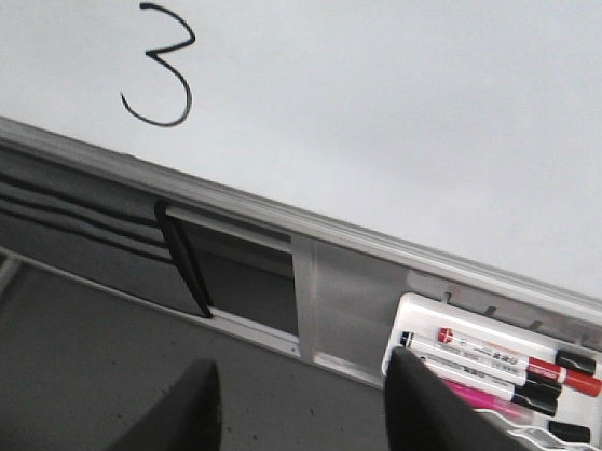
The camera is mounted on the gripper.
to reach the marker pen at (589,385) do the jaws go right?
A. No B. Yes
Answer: B
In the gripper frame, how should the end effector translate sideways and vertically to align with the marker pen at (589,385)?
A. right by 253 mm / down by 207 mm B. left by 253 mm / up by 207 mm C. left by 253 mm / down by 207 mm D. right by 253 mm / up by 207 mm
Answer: A
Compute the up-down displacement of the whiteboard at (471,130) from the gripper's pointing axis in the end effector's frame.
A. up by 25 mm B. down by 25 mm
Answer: A
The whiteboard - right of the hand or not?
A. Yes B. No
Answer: A
